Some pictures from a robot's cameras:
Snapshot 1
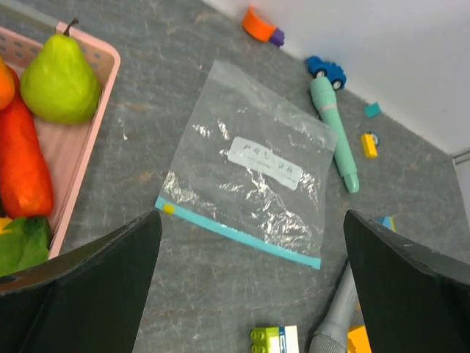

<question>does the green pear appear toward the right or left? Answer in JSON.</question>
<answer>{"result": "left"}</answer>
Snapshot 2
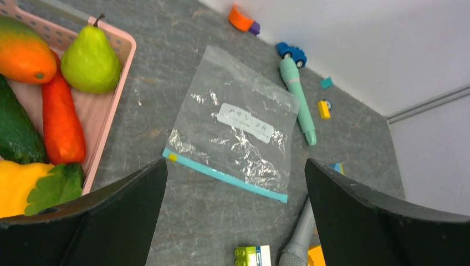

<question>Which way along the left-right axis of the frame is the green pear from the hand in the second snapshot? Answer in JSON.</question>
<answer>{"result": "left"}</answer>
